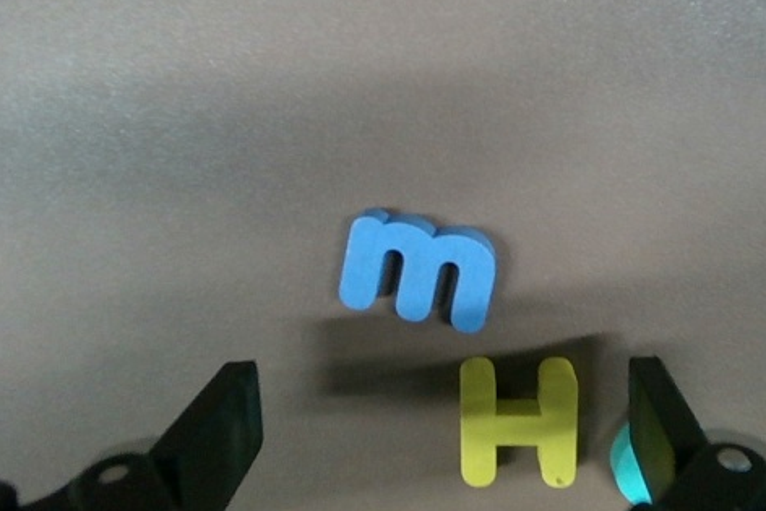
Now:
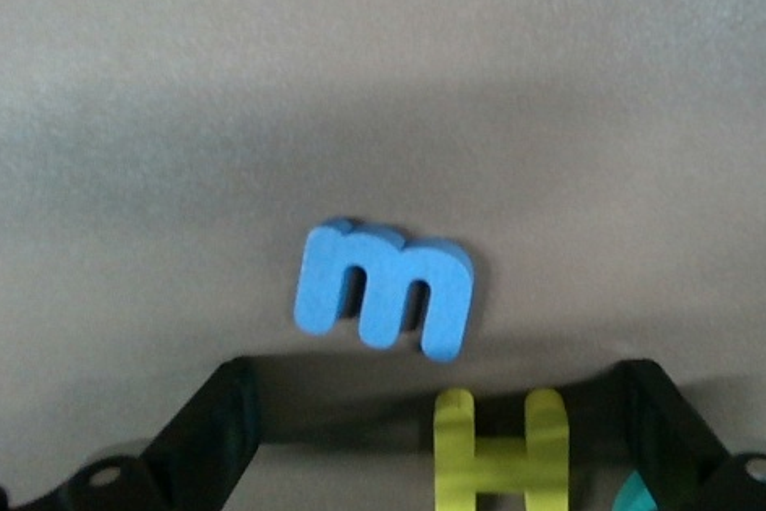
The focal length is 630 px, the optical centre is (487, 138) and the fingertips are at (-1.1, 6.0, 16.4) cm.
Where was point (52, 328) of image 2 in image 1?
[119, 305]
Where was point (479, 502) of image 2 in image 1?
[499, 453]
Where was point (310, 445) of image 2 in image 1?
[352, 402]
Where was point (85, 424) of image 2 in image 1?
[135, 389]
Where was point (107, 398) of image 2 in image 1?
[167, 365]
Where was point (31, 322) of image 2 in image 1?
[100, 299]
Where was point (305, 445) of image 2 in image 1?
[348, 402]
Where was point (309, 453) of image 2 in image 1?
[351, 409]
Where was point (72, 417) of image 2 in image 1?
[119, 383]
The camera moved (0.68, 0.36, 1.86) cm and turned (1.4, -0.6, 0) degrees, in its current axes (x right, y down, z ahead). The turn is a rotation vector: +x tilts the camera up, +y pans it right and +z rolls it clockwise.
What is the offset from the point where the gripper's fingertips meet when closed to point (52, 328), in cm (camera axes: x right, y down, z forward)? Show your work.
In image 1: (119, 305)
Lens distortion: small
With the camera's turn undone = (119, 305) rotated by (-1.4, 0.6, 0) degrees = (125, 321)
Shift in x = 125 - 52 = 73 px
Pixels from centre = 125 - 487 = -362 px
Depth = (focal length * move right - pixels from centre * move ahead) / shift = (630 * 0.68 - (-362) * 1.86) / 73 = (428.4 - (-673.32)) / 73 = 1101.72 / 73 = 15.1 cm
Right of the camera ~ -10.6 cm
Down from the camera ~ 4.6 cm
Offset = (right, down, depth) - fingertips = (-10.6, 4.6, 15.1) - (-1.1, 6.0, 16.4) = (-9.5, -1.4, -1.3) cm
Would closing now pinch that exact spot? no
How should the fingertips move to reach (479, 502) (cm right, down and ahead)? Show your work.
In image 1: (499, 453)
Lens distortion: small
With the camera's turn undone = (499, 453) rotated by (-1.4, 0.6, 0) degrees = (506, 473)
Shift in y = 473 - 502 = -29 px
Pixels from centre = 473 - 138 = 335 px
Depth = (focal length * move down - pixels from centre * move ahead) / shift = (630 * 0.36 - 335 * 1.86) / (-29) = (226.8 - 623.1) / (-29) = -396.3 / (-29) = 13.7 cm
Right of the camera = (x - centre x) * depth / focal length = (479 - 487) * 13.7 / 630 = -0.2 cm
Down from the camera = (y - centre y) * depth / focal length = (502 - 138) * 13.7 / 630 = 7.9 cm
Offset = (right, down, depth) - fingertips = (-0.2, 7.9, 13.7) - (-1.1, 6.0, 16.4) = (0.9, 1.9, -2.7) cm
Would closing now pinch that exact spot? maybe
